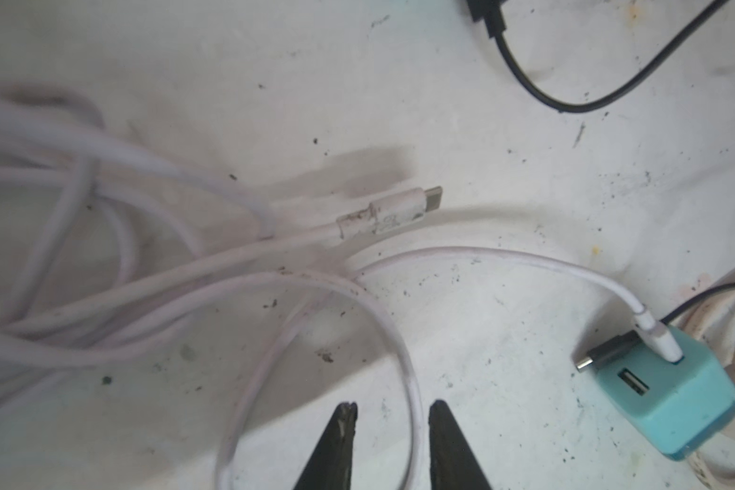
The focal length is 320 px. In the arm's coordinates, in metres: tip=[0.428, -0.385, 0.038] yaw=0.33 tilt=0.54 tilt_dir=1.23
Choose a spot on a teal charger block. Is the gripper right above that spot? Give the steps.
Teal charger block: pixel (679, 399)
Where the gripper would land: (371, 392)
Error right in the image ≈ 0.121 m
Error up in the image ≈ -0.012 m
Image right, in the arm's axes = (cos(yaw), sin(yaw)) = (cos(0.33), sin(0.33)) = (0.946, 0.324)
Image up, in the arm's axes = (-sin(yaw), cos(yaw)) = (-0.324, 0.946)
Move = error right × image right + error up × image up = 0.121 × (0.946, 0.324) + (-0.012) × (-0.324, 0.946) = (0.118, 0.028) m
Goal = tip + move = (0.428, -0.385) + (0.118, 0.028) = (0.546, -0.357) m
Length of the move = √(0.118² + 0.028²) = 0.121 m
Lined up (within 0.02 m)? 0.121 ≥ 0.02, so no
